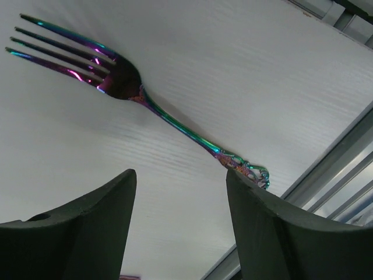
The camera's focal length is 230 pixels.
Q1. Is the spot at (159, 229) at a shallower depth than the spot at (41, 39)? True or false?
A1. false

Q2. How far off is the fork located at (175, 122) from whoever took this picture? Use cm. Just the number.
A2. 16.2

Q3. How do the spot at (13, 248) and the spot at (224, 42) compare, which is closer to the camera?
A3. spot at (13, 248)

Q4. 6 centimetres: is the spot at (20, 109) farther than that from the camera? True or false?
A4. true

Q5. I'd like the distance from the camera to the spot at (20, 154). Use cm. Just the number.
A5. 17.4

